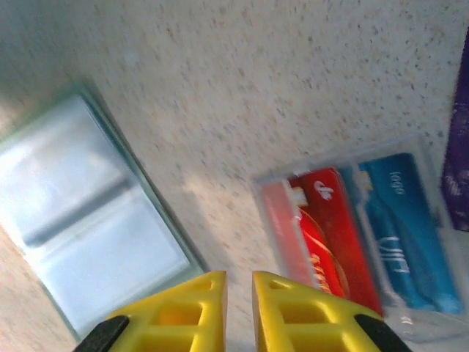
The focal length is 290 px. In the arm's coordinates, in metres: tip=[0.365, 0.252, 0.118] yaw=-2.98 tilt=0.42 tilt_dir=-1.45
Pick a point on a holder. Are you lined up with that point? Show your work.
Holder: at (88, 227)
Where the gripper would land: (236, 223)
Offset right in the picture ≈ -0.100 m
Offset up in the picture ≈ -0.001 m
Picture right, in the arm's axes = (cos(yaw), sin(yaw)) = (cos(-2.98), sin(-2.98)) = (-0.987, -0.161)
Picture up, in the arm's axes = (-sin(yaw), cos(yaw)) = (0.161, -0.987)
Move = offset right × picture right + offset up × picture up = -0.100 × (-0.987, -0.161) + (-0.001) × (0.161, -0.987) = (0.099, 0.017) m
Goal = tip + move = (0.365, 0.252) + (0.099, 0.017) = (0.464, 0.269) m
Length of the move = √(0.099² + 0.017²) = 0.100 m
Lined up (within 0.02 m)? 0.100 ≥ 0.02, so no
